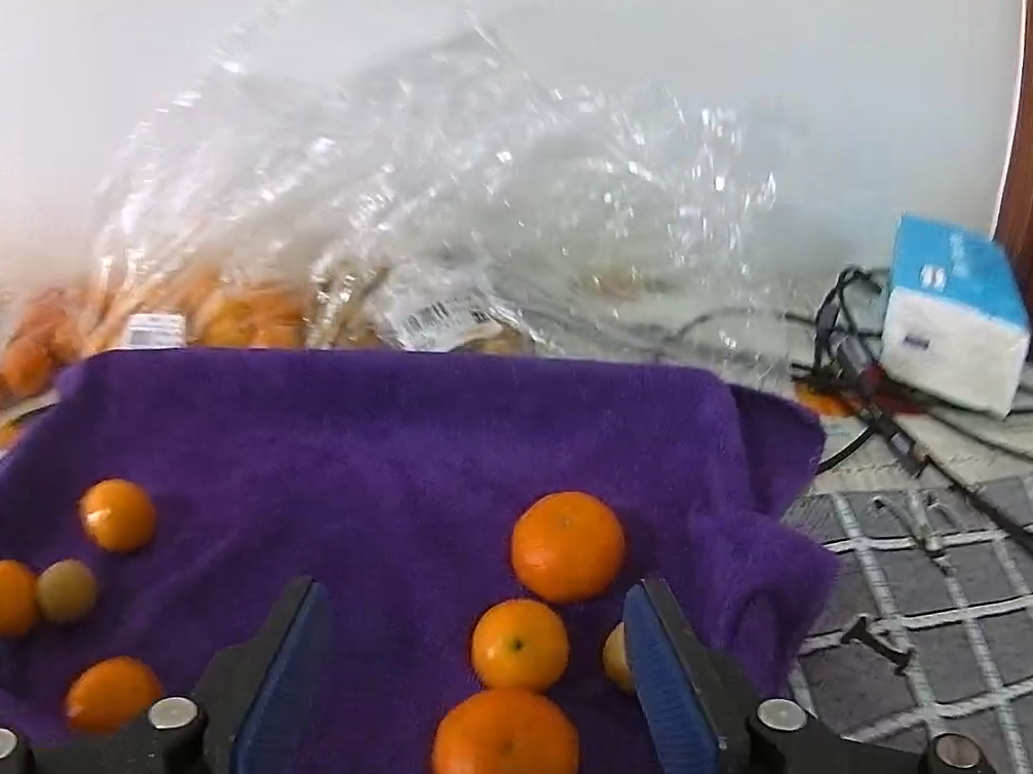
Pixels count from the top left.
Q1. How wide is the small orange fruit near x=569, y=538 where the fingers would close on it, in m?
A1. ~0.039 metres

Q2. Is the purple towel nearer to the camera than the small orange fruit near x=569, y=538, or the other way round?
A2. the small orange fruit

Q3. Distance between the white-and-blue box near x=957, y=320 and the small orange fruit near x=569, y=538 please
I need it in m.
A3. ~0.247 metres

